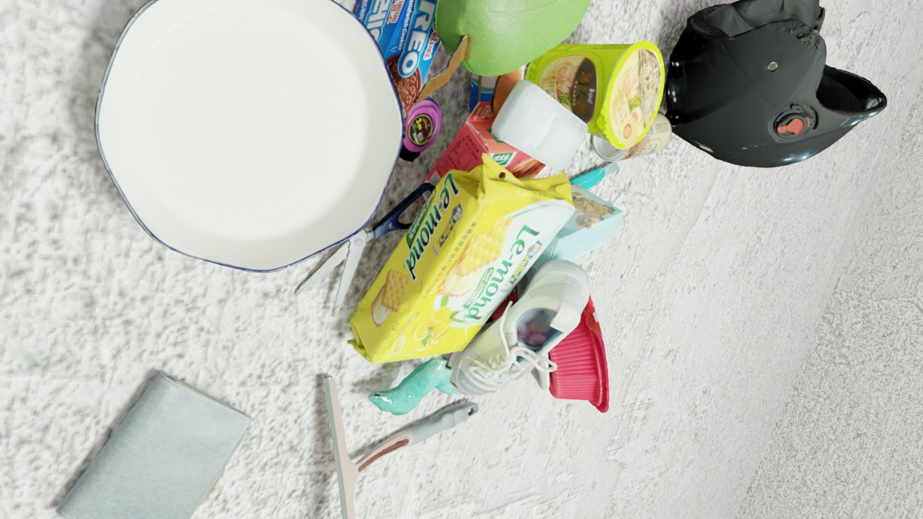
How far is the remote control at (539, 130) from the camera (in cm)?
61.7
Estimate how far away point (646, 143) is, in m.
0.865
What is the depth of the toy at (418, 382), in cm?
72.6
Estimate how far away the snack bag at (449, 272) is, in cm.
66.1
